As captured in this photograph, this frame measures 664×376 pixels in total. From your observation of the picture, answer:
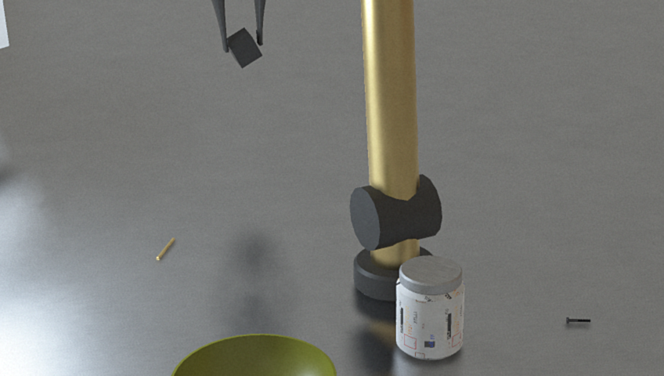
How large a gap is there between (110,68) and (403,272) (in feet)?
4.13

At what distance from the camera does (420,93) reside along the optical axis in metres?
2.11

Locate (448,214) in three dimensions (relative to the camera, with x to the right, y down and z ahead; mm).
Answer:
(173, 39, 1598)

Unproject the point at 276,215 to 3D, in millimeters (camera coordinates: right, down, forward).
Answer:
(-84, 42, 1604)

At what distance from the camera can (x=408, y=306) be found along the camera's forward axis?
3.989ft

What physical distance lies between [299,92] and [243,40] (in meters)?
0.41

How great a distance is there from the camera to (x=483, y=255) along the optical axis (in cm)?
147.4

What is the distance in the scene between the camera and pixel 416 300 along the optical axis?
120.6 centimetres

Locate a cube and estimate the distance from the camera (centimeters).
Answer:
(243, 48), 173.3 centimeters

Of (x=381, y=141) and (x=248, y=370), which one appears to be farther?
(x=381, y=141)

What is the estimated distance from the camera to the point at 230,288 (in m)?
1.40

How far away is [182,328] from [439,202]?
35.4 cm

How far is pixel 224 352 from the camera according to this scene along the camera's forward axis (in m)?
1.20

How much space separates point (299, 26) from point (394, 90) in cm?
133.6

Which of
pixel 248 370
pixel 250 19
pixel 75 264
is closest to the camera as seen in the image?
pixel 248 370

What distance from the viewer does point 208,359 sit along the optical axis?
1188 millimetres

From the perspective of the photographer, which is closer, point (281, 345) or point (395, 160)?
point (281, 345)

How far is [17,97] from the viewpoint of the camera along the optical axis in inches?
83.84
